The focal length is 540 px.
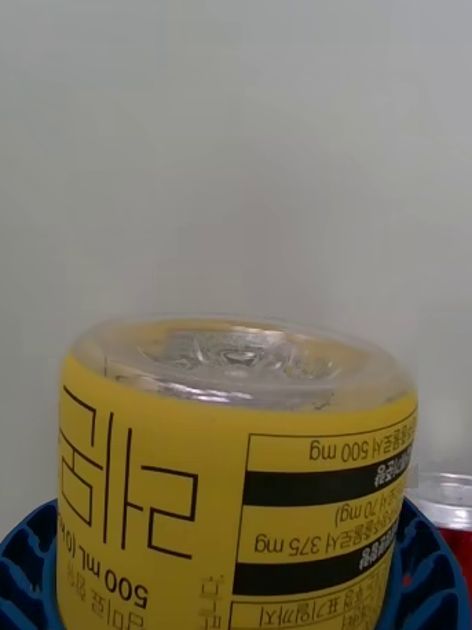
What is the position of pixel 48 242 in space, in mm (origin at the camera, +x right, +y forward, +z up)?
(-61, 174, 24)

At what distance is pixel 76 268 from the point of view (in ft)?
0.58

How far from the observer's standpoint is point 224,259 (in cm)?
18.8

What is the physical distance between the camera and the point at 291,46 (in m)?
0.20

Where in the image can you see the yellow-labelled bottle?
(234, 533)

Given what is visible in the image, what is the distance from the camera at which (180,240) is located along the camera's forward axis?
7.24 inches

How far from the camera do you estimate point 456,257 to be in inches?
8.23

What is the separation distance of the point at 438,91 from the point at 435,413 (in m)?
0.12

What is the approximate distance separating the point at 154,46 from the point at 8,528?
16.7 cm

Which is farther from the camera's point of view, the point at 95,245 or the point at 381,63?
the point at 381,63

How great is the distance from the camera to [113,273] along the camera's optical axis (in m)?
0.18

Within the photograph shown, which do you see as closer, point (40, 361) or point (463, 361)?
point (40, 361)

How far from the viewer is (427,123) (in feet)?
0.68

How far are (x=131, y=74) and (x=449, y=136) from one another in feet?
0.40

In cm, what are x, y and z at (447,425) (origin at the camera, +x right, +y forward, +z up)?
(8.0, 20.7, -4.2)

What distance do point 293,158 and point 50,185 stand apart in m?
0.09

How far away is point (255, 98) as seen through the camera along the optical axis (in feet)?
0.63
